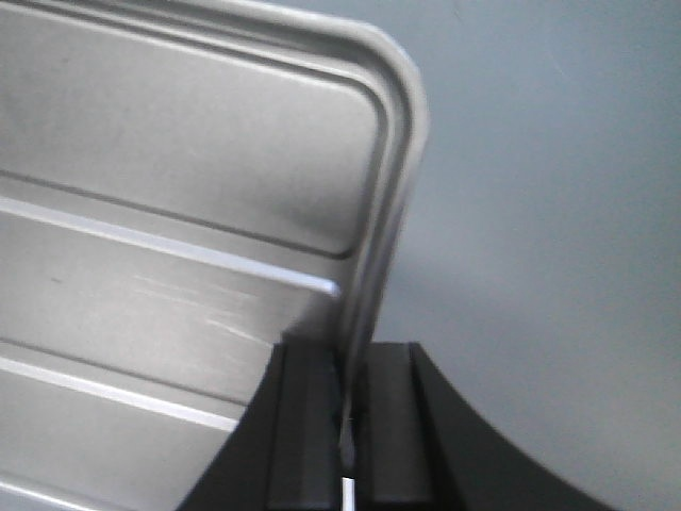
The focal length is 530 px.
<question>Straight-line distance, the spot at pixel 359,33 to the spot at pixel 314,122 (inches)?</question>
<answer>0.8 inches</answer>
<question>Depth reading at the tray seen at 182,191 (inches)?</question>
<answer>4.4 inches</answer>
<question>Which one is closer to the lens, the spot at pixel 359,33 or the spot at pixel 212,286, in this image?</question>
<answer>The spot at pixel 359,33</answer>
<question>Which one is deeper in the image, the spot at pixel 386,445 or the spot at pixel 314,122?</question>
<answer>The spot at pixel 314,122</answer>
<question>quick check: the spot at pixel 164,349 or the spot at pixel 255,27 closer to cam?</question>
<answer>The spot at pixel 255,27</answer>
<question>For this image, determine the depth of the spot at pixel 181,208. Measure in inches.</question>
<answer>4.5 inches</answer>
